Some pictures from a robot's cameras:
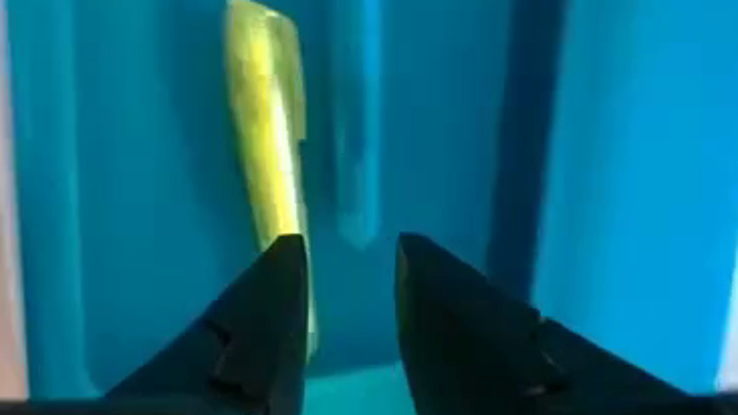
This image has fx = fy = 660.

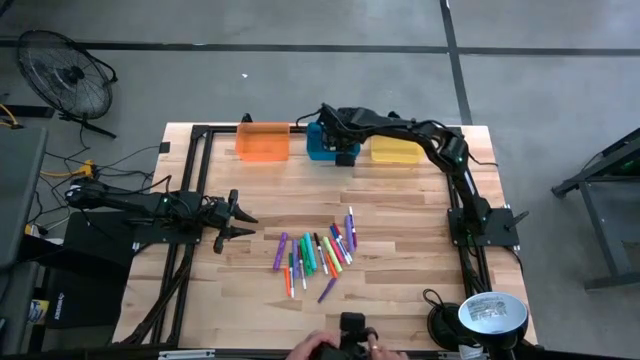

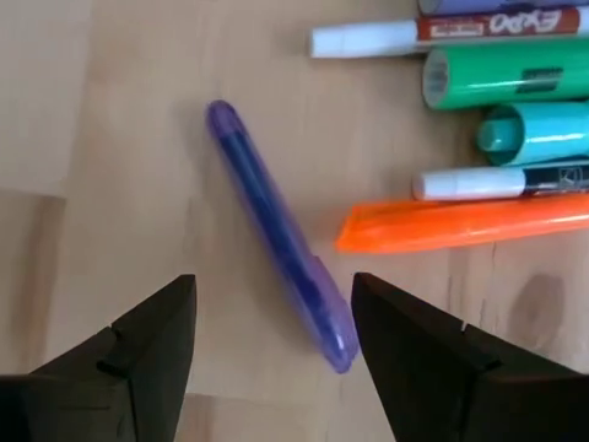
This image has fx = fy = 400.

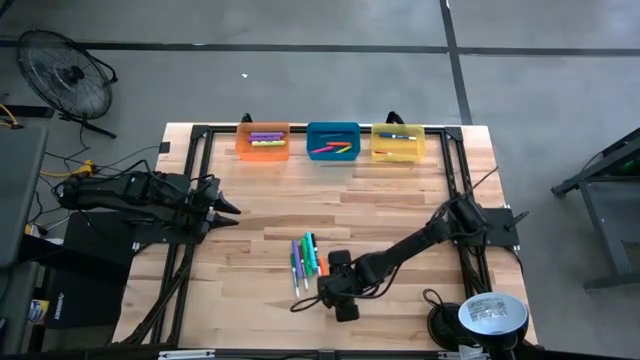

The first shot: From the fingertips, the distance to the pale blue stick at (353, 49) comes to 0.066 meters.
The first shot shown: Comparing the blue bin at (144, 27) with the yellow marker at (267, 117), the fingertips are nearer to the yellow marker.
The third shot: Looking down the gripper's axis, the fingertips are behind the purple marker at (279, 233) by 0.017 meters.
